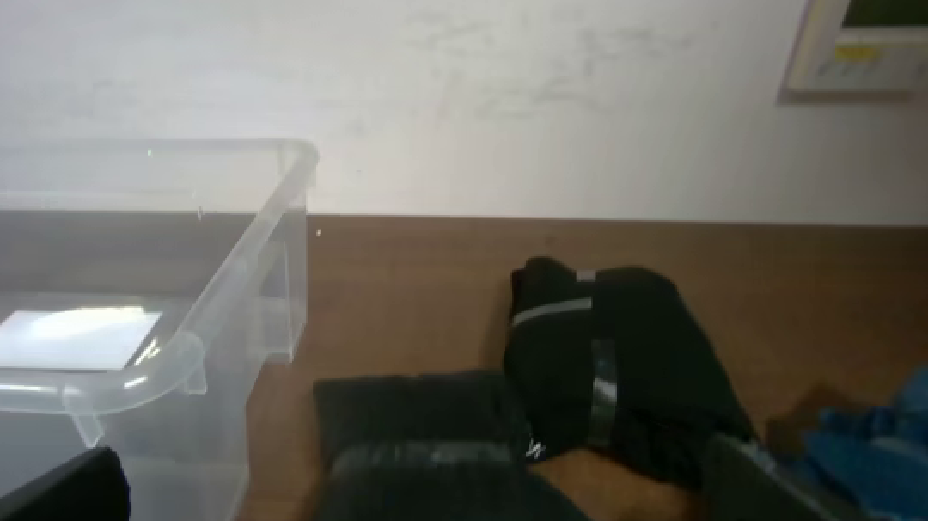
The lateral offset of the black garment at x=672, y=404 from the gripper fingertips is 0.148 m right.
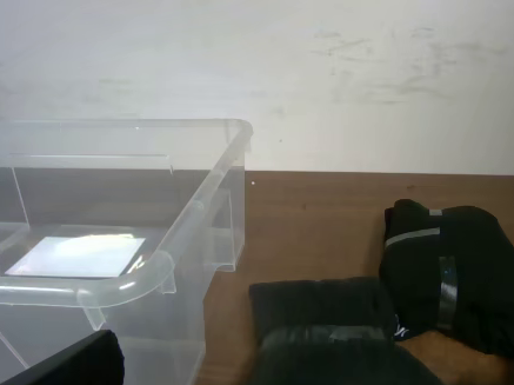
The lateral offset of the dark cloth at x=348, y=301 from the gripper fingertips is 0.036 m right.
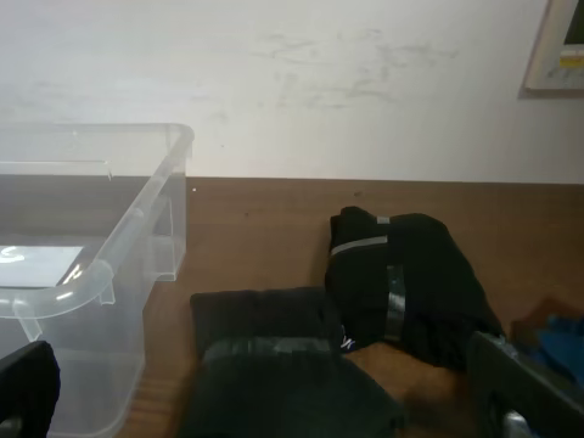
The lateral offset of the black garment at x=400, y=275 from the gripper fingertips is 0.124 m right.
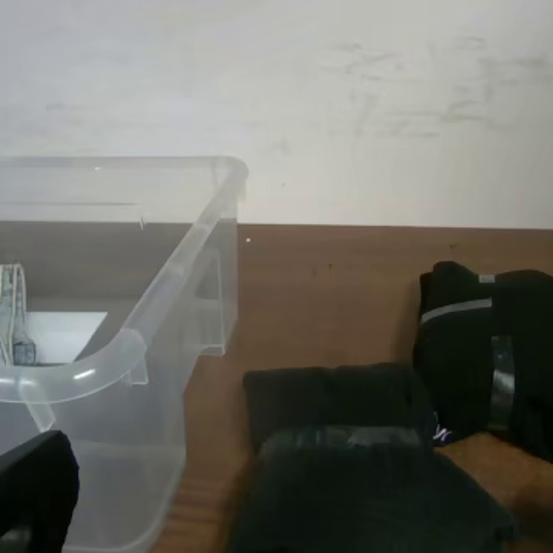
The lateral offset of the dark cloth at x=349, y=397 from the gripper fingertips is 0.022 m right.
